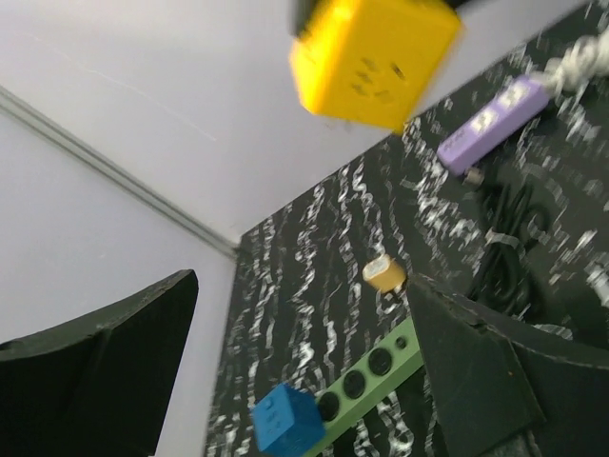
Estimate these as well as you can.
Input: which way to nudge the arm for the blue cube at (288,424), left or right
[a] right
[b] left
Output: b
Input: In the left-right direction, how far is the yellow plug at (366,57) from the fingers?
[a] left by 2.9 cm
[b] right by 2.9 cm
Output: b
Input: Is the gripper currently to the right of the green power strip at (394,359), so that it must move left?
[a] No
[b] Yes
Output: a
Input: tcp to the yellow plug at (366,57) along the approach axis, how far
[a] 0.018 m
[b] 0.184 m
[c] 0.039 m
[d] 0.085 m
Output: d
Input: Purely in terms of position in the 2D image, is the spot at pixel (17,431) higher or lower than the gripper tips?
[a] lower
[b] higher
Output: a
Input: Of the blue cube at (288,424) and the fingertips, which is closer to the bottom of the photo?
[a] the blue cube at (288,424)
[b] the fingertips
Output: a
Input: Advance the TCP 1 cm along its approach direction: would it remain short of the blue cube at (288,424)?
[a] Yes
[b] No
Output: a
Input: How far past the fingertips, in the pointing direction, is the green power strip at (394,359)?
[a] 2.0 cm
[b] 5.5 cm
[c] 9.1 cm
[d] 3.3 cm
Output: c
